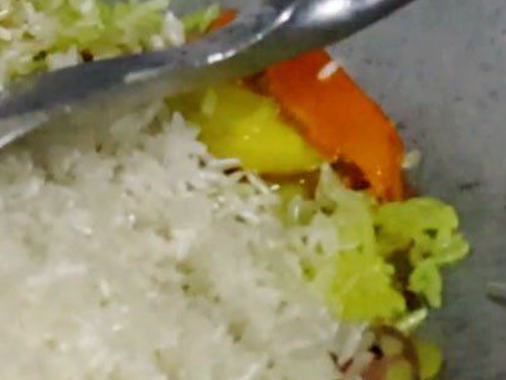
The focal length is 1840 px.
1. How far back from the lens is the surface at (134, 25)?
The distance from the camera to the surface at (134, 25) is 34.7cm.
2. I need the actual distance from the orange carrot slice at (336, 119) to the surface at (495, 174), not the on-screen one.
The 3D distance between the orange carrot slice at (336, 119) and the surface at (495, 174) comes to 3.1cm.
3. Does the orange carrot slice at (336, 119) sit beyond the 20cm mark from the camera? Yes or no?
yes
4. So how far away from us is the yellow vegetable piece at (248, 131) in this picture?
From where the picture was taken, the yellow vegetable piece at (248, 131) is about 33.7cm away.
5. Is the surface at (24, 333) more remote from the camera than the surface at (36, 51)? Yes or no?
no
